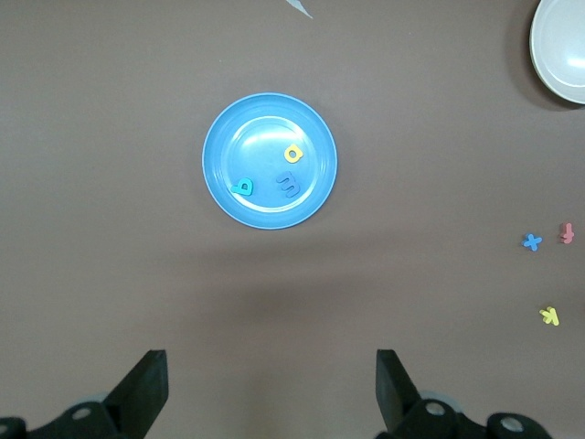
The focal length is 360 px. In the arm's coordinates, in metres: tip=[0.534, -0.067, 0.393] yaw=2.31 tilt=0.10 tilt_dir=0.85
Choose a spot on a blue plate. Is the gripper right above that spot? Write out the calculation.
Blue plate: pixel (256, 137)
Spot straight below the gripper: (285, 216)
Error right in the picture ≈ -0.042 m
Error up in the picture ≈ 0.119 m
Picture right, in the arm's axes = (cos(yaw), sin(yaw)) = (cos(2.31), sin(2.31)) = (-0.674, 0.739)
Picture up, in the arm's axes = (-sin(yaw), cos(yaw)) = (-0.739, -0.674)
Move = error right · picture right + error up · picture up = -0.042 · (-0.674, 0.739) + 0.119 · (-0.739, -0.674) = (-0.060, -0.111) m
Goal = tip + move = (0.534, -0.067) + (-0.060, -0.111) = (0.474, -0.178) m
Distance to move = √((-0.060)² + (-0.111)²) = 0.126 m
Lined up (within 0.02 m)? 0.126 ≥ 0.02, so no
